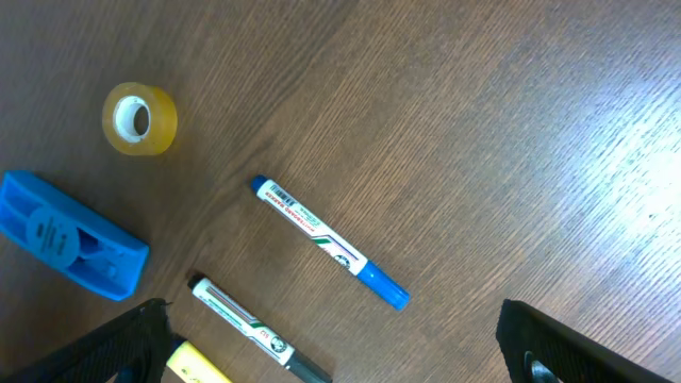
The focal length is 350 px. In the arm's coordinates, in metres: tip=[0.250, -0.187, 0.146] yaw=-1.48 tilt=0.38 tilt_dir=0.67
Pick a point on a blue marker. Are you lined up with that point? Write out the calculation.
Blue marker: pixel (272, 195)
Going straight down, the gripper lands at: (386, 215)
Offset right in the image ≈ -0.081 m
Offset up in the image ≈ 0.013 m
Image right, in the arm's axes = (cos(yaw), sin(yaw)) = (cos(-1.48), sin(-1.48)) = (0.091, -0.996)
Image up, in the arm's axes = (-sin(yaw), cos(yaw)) = (0.996, 0.091)
Move = offset right × image right + offset up × image up = -0.081 × (0.091, -0.996) + 0.013 × (0.996, 0.091) = (0.006, 0.082) m
Goal = tip + move = (0.250, -0.187) + (0.006, 0.082) = (0.256, -0.105) m
Length of the move = √(0.006² + 0.082²) = 0.082 m
Lined up (within 0.02 m)? 0.082 ≥ 0.02, so no
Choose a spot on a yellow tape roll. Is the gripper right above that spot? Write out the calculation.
Yellow tape roll: pixel (138, 115)
Going straight down, the gripper lands at: (386, 215)
Offset right in the image ≈ -0.204 m
Offset up in the image ≈ 0.075 m
Image right, in the arm's axes = (cos(yaw), sin(yaw)) = (cos(-1.48), sin(-1.48)) = (0.091, -0.996)
Image up, in the arm's axes = (-sin(yaw), cos(yaw)) = (0.996, 0.091)
Move = offset right × image right + offset up × image up = -0.204 × (0.091, -0.996) + 0.075 × (0.996, 0.091) = (0.056, 0.210) m
Goal = tip + move = (0.250, -0.187) + (0.056, 0.210) = (0.306, 0.023) m
Length of the move = √(0.056² + 0.210²) = 0.217 m
Lined up (within 0.02 m)? 0.217 ≥ 0.02, so no
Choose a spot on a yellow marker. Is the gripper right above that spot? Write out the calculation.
Yellow marker: pixel (189, 365)
Going straight down, the gripper lands at: (386, 215)
Offset right in the image ≈ -0.160 m
Offset up in the image ≈ -0.133 m
Image right, in the arm's axes = (cos(yaw), sin(yaw)) = (cos(-1.48), sin(-1.48)) = (0.091, -0.996)
Image up, in the arm's axes = (-sin(yaw), cos(yaw)) = (0.996, 0.091)
Move = offset right × image right + offset up × image up = -0.160 × (0.091, -0.996) + (-0.133) × (0.996, 0.091) = (-0.147, 0.147) m
Goal = tip + move = (0.250, -0.187) + (-0.147, 0.147) = (0.103, -0.040) m
Length of the move = √((-0.147)² + 0.147²) = 0.208 m
Lined up (within 0.02 m)? 0.208 ≥ 0.02, so no
